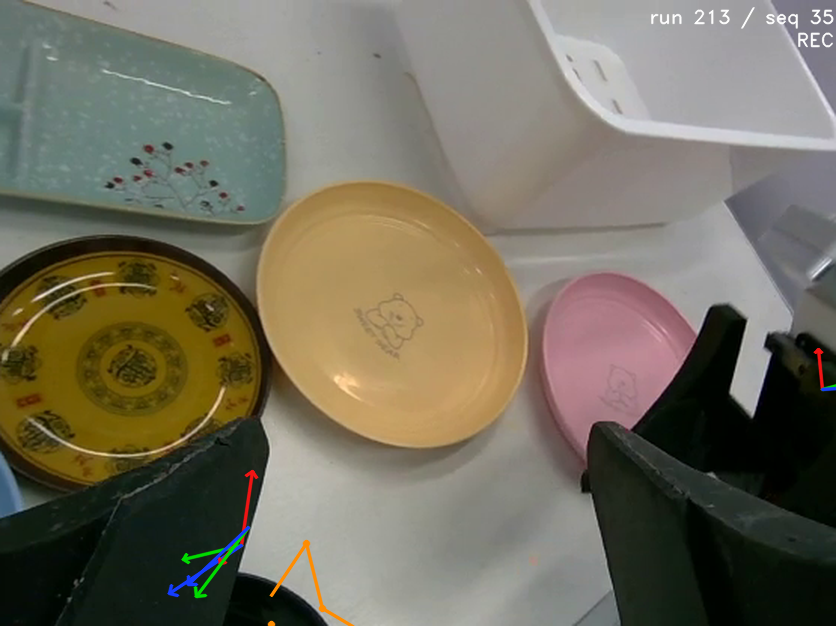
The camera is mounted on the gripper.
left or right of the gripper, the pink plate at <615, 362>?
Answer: Right
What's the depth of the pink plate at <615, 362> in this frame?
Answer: 0.520 metres
